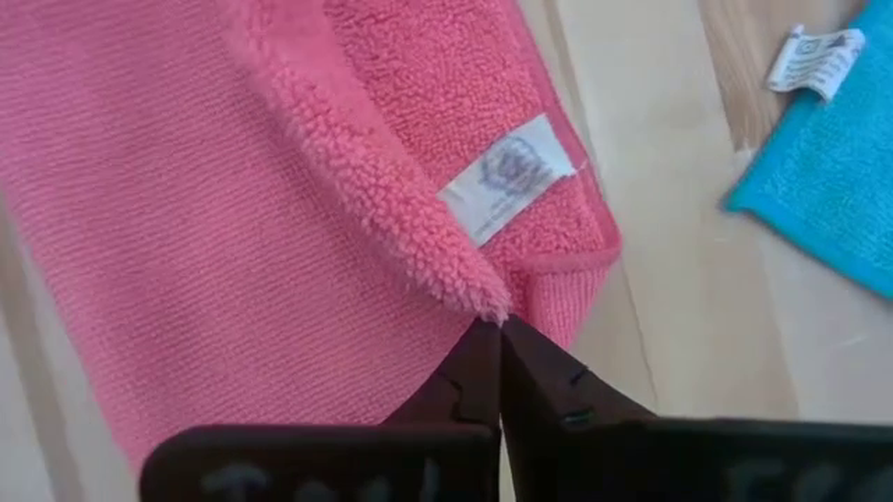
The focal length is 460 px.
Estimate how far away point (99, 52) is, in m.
0.123
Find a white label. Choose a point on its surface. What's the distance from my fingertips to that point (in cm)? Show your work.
Where the fingertips would meet: pixel (493, 331), depth ≈ 10.9 cm
White label: pixel (511, 173), depth ≈ 12.8 cm
Ahead = object depth - fingertip depth = 12.8 - 10.9 = 1.9 cm
Right of the fingertips ≈ 0.7 cm
Down from the fingertips ≈ -4.1 cm
Distance = sqrt(ahead^2 + right^2 + down^2) = sqrt(1.9^2 + 0.7^2 + (-4.1)^2) = 4.6 cm
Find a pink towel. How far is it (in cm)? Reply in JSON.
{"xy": [469, 296], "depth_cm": 11.2}
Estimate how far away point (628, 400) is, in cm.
6.6
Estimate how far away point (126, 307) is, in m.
0.124
